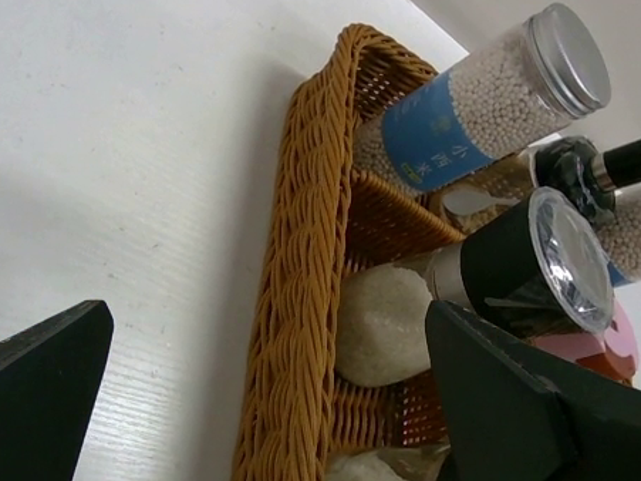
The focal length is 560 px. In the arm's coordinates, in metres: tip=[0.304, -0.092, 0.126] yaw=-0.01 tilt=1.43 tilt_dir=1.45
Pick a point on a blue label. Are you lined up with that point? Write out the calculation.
Blue label: at (431, 151)
Where the gripper would land, going straight down: (100, 397)
Error right in the image ≈ 0.136 m
Error up in the image ≈ 0.144 m
Image right, in the arm's axes = (cos(yaw), sin(yaw)) = (cos(-0.01), sin(-0.01)) = (1.000, -0.010)
Image up, in the arm's axes = (-sin(yaw), cos(yaw)) = (0.010, 1.000)
Move = error right × image right + error up × image up = 0.136 × (1.000, -0.010) + 0.144 × (0.010, 1.000) = (0.137, 0.143) m
Goal = tip + move = (0.304, -0.092) + (0.137, 0.143) = (0.441, 0.051) m
Distance to move = √(0.137² + 0.143²) = 0.198 m
Lined up (within 0.02 m)? 0.198 ≥ 0.02, so no
